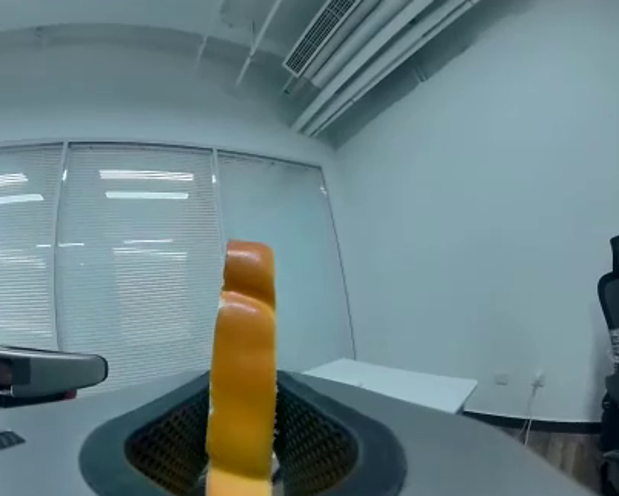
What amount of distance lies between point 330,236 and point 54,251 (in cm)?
206.7

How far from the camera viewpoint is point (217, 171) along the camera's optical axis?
1.615 meters

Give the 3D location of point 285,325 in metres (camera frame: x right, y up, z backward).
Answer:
(-0.159, -0.566, -1.642)

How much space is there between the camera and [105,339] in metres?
0.919

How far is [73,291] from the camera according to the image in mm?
863

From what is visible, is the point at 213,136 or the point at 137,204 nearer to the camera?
the point at 137,204

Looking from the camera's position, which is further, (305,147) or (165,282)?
(305,147)

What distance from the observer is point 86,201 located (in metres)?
1.011

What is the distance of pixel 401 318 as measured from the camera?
1.835m

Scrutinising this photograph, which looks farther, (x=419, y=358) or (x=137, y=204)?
(x=419, y=358)

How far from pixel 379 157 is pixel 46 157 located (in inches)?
100.84

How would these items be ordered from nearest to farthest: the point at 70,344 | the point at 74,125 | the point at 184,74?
the point at 70,344 < the point at 74,125 < the point at 184,74

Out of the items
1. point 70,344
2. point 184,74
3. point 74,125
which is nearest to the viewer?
point 70,344

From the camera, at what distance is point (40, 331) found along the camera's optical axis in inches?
26.86

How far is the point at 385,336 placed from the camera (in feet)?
6.307

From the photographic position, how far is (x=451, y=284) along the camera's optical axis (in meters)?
1.549

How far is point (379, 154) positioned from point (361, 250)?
2.785 ft

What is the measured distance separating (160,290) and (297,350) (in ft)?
3.509

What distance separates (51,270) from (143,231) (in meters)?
0.621

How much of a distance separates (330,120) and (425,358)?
214.2 cm

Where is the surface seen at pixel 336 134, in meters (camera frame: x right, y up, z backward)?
(0.319, 1.184, -2.405)

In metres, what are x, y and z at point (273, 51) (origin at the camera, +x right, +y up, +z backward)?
(-0.221, 1.800, -1.794)

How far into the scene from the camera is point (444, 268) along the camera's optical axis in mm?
1599
